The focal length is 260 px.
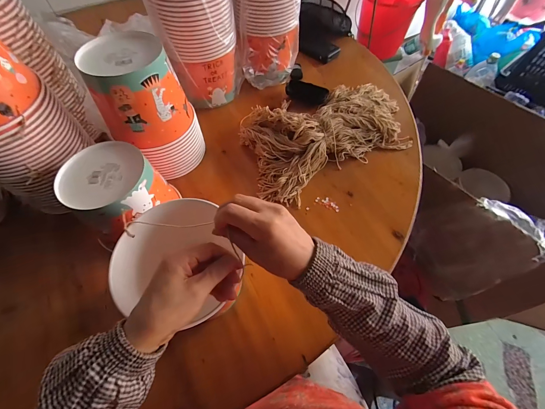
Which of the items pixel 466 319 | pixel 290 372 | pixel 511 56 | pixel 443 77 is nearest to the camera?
pixel 290 372

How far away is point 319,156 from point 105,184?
388mm

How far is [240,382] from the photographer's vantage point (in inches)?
14.42

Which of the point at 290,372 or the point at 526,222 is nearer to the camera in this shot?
the point at 290,372

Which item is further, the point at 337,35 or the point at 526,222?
the point at 337,35

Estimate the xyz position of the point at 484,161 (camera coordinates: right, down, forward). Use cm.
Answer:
(85.1, -17.3, 102.4)

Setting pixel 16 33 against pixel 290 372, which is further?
pixel 16 33

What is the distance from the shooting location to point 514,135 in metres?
0.84

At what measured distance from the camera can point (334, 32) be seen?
80.1 centimetres

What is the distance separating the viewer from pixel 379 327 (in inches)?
10.85

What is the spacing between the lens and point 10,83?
34.2cm

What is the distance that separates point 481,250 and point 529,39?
1894mm

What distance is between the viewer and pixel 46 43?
0.47 metres

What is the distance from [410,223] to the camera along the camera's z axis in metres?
0.49

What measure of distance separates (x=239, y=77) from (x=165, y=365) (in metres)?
0.64

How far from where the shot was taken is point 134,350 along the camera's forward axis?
0.715 ft

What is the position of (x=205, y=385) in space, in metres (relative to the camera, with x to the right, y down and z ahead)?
(-0.095, 0.256, 0.361)

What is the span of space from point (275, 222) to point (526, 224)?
0.62 meters

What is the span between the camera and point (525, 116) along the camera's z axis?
77.9 centimetres

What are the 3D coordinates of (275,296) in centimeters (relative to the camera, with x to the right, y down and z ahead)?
(0.5, 14.9, 41.3)

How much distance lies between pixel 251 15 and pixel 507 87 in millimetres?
1621

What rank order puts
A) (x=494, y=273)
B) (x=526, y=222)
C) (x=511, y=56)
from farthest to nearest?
(x=511, y=56) → (x=494, y=273) → (x=526, y=222)

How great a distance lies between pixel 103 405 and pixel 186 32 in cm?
57.0
